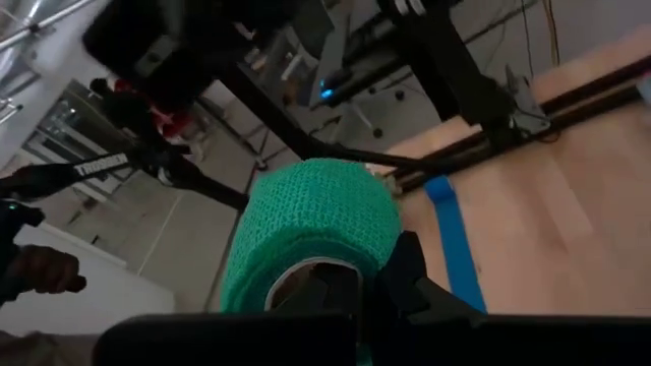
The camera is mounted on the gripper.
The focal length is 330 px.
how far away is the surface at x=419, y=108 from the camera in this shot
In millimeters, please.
around 2265 mm

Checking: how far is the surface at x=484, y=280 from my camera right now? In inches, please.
around 22.2 in

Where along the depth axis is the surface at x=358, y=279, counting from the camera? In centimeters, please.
around 7.0 cm

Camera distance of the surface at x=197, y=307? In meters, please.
around 2.565 m

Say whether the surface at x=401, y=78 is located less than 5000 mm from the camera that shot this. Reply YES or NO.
YES

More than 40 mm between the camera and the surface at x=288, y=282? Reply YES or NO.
YES

